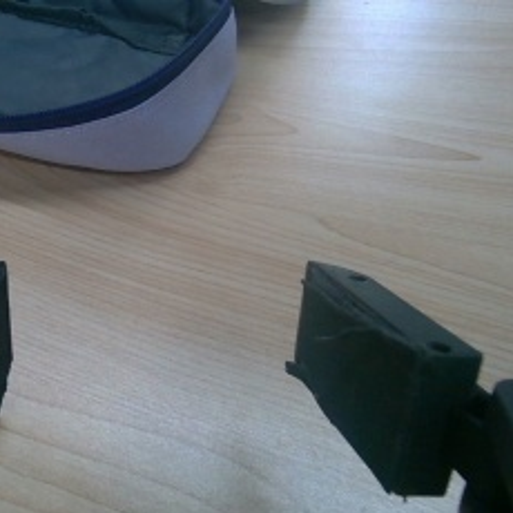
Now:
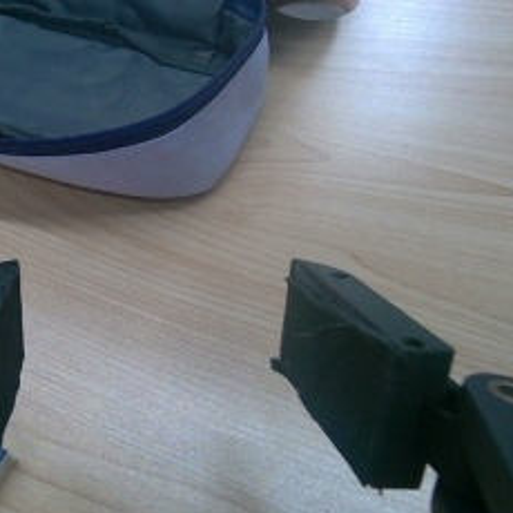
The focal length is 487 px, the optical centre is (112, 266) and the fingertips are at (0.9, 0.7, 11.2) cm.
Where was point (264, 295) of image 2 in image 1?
[235, 258]
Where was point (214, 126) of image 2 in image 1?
[185, 100]
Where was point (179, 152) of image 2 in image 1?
[151, 125]
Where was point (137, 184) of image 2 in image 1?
[112, 158]
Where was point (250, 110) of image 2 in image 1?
[220, 86]
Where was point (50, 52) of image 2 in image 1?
[29, 40]
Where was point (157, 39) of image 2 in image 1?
[131, 24]
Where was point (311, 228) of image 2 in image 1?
[279, 196]
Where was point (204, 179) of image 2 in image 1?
[176, 152]
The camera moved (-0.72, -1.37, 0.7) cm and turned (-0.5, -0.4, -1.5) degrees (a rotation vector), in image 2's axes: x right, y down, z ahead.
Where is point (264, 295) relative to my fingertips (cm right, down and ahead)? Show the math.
Same point in image 1: (235, 258)
Lens distortion: small
With the camera's turn undone = (235, 258) rotated by (0.5, 0.4, 1.5) degrees = (239, 257)
Shift in y = 257 - 295 = -38 px
Pixels from centre = 257 - 266 = -9 px
Depth = (focal length × move down - pixels from centre × move ahead) / shift = (487 × (-1.37) - (-9) × 0.7) / (-38) = (-667.19 - (-6.3)) / (-38) = -660.89 / (-38) = 17.4 cm
Right of the camera = (x - centre x) × depth / focal length = (264 - 112) × 17.4 / 487 = 5.4 cm
Down from the camera = (y - centre y) × depth / focal length = (295 - 266) × 17.4 / 487 = 1.0 cm
Offset = (right, down, depth) - fingertips = (5.4, 1.0, 17.4) - (0.9, 0.7, 11.2) = (4.5, 0.3, 6.2) cm
Between the fingers? no
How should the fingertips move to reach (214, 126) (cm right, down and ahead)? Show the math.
Same point in image 1: (185, 100)
Lens distortion: small
With the camera's turn undone = (185, 100) rotated by (0.5, 0.4, 1.5) degrees = (193, 97)
Shift in y = 97 - 126 = -29 px
Pixels from centre = 97 - 266 = -169 px
Depth = (focal length × move down - pixels from centre × move ahead) / shift = (487 × (-1.37) - (-169) × 0.7) / (-29) = (-667.19 - (-118.3)) / (-29) = -548.89 / (-29) = 18.9 cm
Right of the camera = (x - centre x) × depth / focal length = (214 - 112) × 18.9 / 487 = 4.0 cm
Down from the camera = (y - centre y) × depth / focal length = (126 - 266) × 18.9 / 487 = -5.4 cm
Offset = (right, down, depth) - fingertips = (4.0, -5.4, 18.9) - (0.9, 0.7, 11.2) = (3.1, -6.1, 7.7) cm
Between the fingers? no
